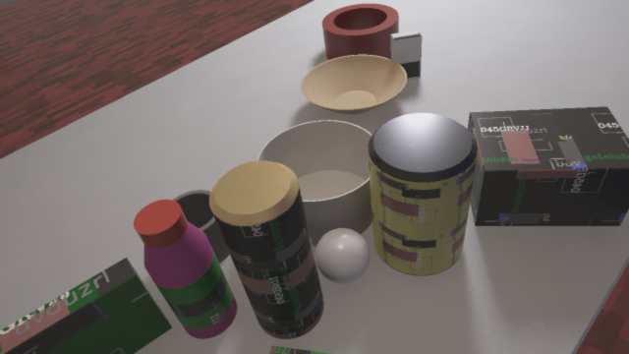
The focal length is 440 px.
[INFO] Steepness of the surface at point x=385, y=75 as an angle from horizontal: 40 deg
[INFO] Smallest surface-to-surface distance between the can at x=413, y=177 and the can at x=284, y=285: 5.8 cm
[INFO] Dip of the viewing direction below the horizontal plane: 42 deg
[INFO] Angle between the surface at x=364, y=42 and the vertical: 0 deg
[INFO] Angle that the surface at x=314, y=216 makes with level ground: 88 deg
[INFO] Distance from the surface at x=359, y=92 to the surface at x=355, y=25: 16.3 cm
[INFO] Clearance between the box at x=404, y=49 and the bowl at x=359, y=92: 0.5 cm
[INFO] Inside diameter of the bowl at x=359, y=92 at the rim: 12.2 cm
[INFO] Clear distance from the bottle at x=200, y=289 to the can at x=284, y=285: 1.7 cm
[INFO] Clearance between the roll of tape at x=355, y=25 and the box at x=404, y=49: 3.7 cm
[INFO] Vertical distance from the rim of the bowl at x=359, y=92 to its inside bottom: 3.0 cm
